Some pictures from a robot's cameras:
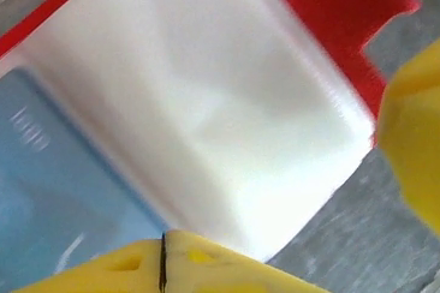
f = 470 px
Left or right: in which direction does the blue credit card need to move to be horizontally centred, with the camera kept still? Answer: right
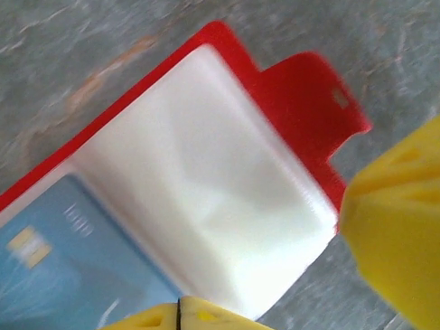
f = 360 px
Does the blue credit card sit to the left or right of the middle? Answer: left
